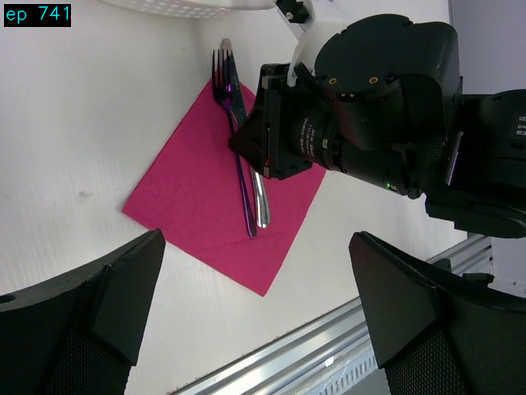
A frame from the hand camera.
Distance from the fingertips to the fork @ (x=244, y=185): 234 mm.
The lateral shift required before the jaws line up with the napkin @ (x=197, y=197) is 67 mm left.
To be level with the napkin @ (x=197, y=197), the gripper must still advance 145 mm.
